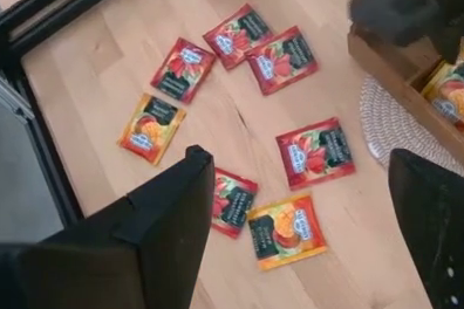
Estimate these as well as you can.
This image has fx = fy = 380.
Suppose the image is a map with north at the top. Is the orange-edged red tea sachet at (285, 227) north of the red strawberry sachet at (315, 152)?
No

To centre the red strawberry sachet at (315, 152) in the shot, which way should the camera pan, left or right?
Right

